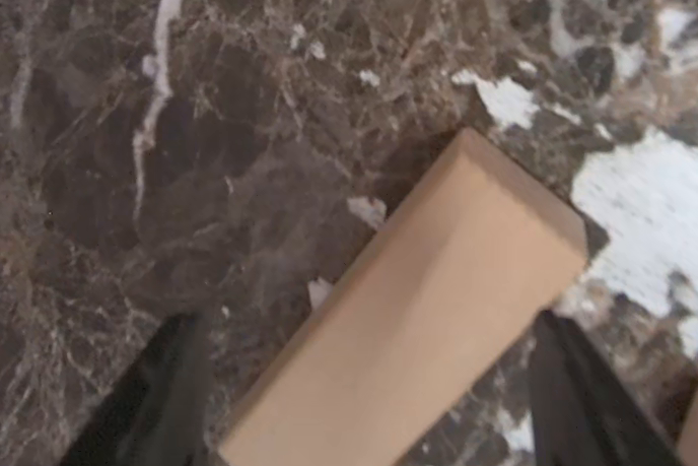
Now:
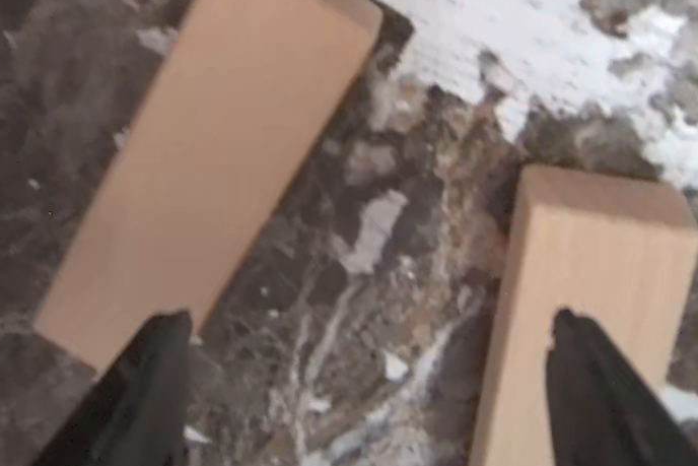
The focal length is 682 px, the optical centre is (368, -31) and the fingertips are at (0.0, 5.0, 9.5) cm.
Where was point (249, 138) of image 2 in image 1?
[454, 327]
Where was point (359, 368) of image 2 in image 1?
out of view
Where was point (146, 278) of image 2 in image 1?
[333, 430]
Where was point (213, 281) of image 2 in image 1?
[395, 445]
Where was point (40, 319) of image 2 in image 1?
[226, 445]
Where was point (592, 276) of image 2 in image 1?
out of view
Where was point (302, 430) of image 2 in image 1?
out of view
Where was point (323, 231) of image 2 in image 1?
[491, 405]
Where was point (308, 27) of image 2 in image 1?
[528, 243]
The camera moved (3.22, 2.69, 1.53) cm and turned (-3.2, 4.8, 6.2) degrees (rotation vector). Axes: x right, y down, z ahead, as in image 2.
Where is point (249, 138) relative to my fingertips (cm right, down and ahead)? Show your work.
Match in image 1: (454, 327)
Lens distortion: small
Without the rotation = (454, 327) rotated by (3.2, -4.8, -6.2) degrees = (430, 269)
Disparity in x = 430 - 249 = 181 px
Pixels from centre = 430 - 368 = 62 px
Depth = (focal length * move right - pixels from centre * move ahead) / disparity = (682 * 3.22 - 62 * 1.53) / 181 = (2196.04 - 94.86) / 181 = 2101.18 / 181 = 11.6 cm
Right of the camera: about -2.0 cm
Down from the camera: about 2.7 cm
From the fingertips = (right, down, depth) - fingertips = (-2.0, 2.7, 11.6) - (0.0, 5.0, 9.5) = (-2.0, -2.3, 2.1) cm
Would the fingertips close on that exact spot? no
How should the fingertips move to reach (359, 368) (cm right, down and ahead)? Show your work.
Match in image 1: out of view, so can't triangulate
Estimated depth: about 14.8 cm
Right of the camera: about -0.2 cm
Down from the camera: about 8.1 cm
From the fingertips = (right, down, depth) - fingertips = (-0.2, 8.1, 14.8) - (0.0, 5.0, 9.5) = (-0.2, 3.1, 5.3) cm
Would the fingertips close on that exact spot? no
